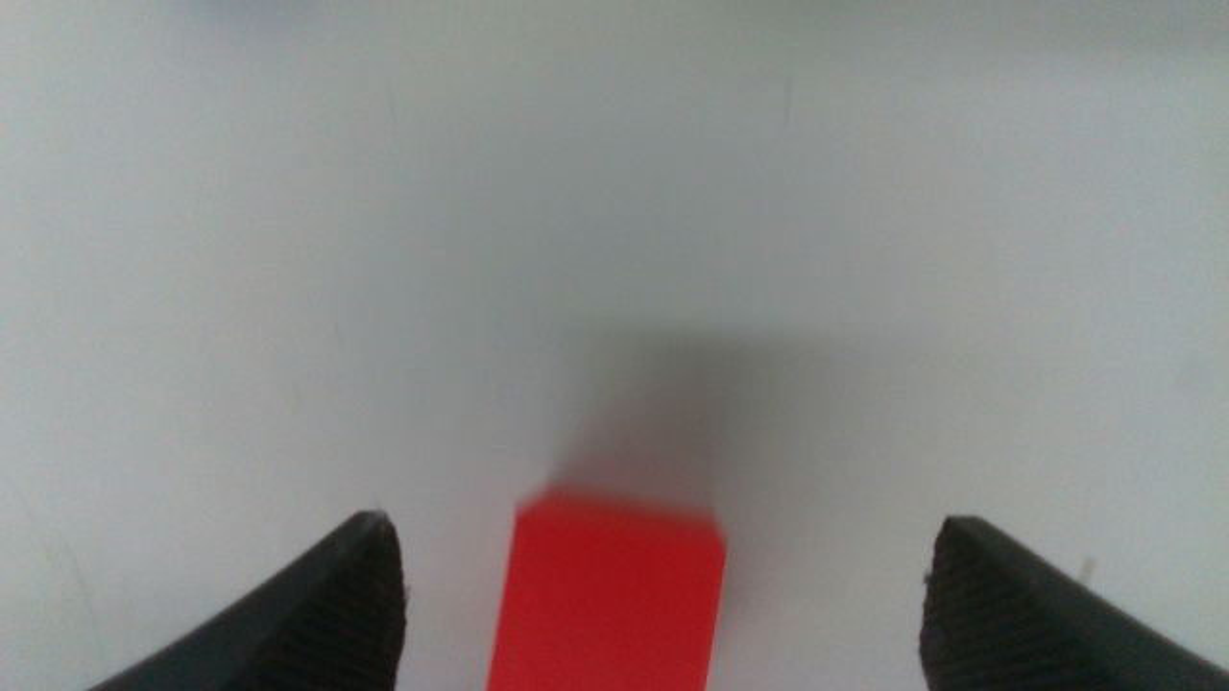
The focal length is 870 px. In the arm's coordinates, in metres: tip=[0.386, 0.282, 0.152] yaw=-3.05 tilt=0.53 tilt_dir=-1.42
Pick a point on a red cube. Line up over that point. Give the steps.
Red cube: pixel (617, 563)
Spot straight below the gripper: (652, 551)
Offset right in the picture ~ -0.008 m
Offset up in the picture ~ -0.002 m
Picture right, in the arm's axes = (cos(yaw), sin(yaw)) = (cos(-3.05), sin(-3.05)) = (-0.996, -0.091)
Picture up, in the arm's axes = (-sin(yaw), cos(yaw)) = (0.091, -0.996)
Move = offset right * picture right + offset up * picture up = -0.008 * (-0.996, -0.091) + (-0.002) * (0.091, -0.996) = (0.008, 0.003) m
Goal = tip + move = (0.386, 0.282) + (0.008, 0.003) = (0.394, 0.285) m
Distance to move = sqrt(0.008**2 + 0.003**2) = 0.009 m
Lined up already (within 0.02 m)? 0.009 < 0.02, so yes
